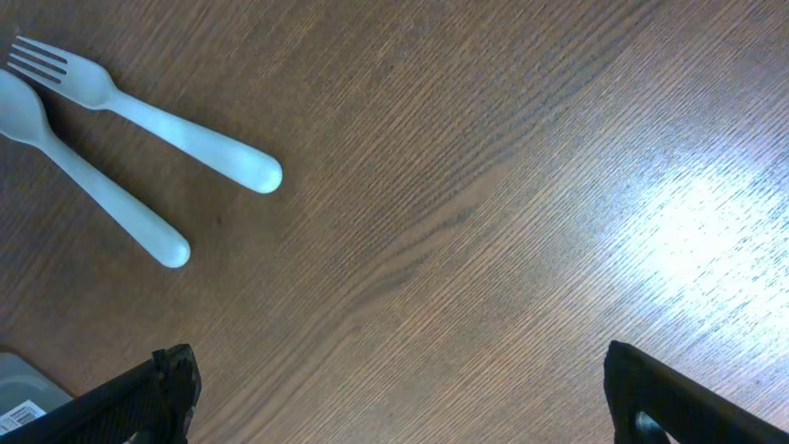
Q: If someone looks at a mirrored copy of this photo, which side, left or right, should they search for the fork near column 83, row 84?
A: right
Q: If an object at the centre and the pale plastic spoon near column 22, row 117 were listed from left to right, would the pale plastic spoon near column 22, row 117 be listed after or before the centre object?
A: before
